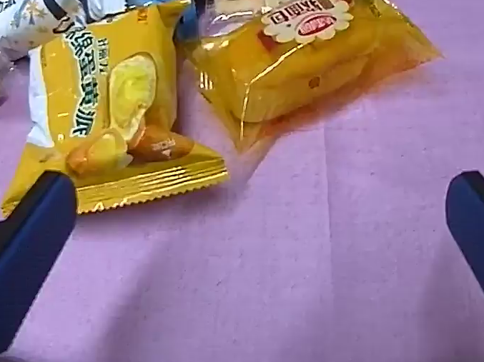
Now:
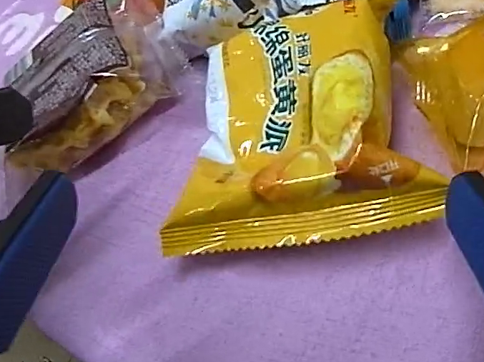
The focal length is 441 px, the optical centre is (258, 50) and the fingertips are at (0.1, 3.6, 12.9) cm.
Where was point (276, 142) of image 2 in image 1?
[84, 128]
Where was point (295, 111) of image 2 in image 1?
[97, 103]
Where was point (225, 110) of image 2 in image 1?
[44, 103]
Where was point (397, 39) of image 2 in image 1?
[186, 38]
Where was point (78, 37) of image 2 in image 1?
out of view
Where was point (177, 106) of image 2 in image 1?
[5, 103]
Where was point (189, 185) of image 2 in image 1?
[19, 167]
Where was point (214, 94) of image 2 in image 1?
[35, 90]
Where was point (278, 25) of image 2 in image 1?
[84, 31]
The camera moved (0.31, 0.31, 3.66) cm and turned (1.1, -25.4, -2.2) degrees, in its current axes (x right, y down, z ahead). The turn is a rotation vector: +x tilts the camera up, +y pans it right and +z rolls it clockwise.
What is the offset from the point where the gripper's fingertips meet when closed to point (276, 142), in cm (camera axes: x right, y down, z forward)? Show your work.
Match in image 1: (84, 128)
Lens distortion: too large to triangulate
Estimated depth ~ 12.6 cm
Right of the camera = (x - centre x) * depth / focal length = (276 - 258) * 12.6 / 441 = 0.5 cm
Down from the camera = (y - centre y) * depth / focal length = (142 - 50) * 12.6 / 441 = 2.6 cm
Offset = (right, down, depth) - fingertips = (0.5, 2.6, 12.6) - (0.1, 3.6, 12.9) = (0.4, -1.0, -0.3) cm
Between the fingers? maybe
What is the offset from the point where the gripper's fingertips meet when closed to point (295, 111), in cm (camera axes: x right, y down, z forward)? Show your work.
Match in image 1: (97, 103)
Lens distortion: small
Corrected for the turn = (97, 103) rotated by (-1.1, 25.4, 2.2) degrees = (297, 106)
Shift in y = 106 - 111 = -5 px, too small to triangulate
Estimated depth ~ 12.8 cm
Right of the camera = (x - centre x) * depth / focal length = (295 - 258) * 12.8 / 441 = 1.1 cm
Down from the camera = (y - centre y) * depth / focal length = (111 - 50) * 12.8 / 441 = 1.8 cm
Offset = (right, down, depth) - fingertips = (1.1, 1.8, 12.8) - (0.1, 3.6, 12.9) = (1.0, -1.8, -0.1) cm
Between the fingers? no
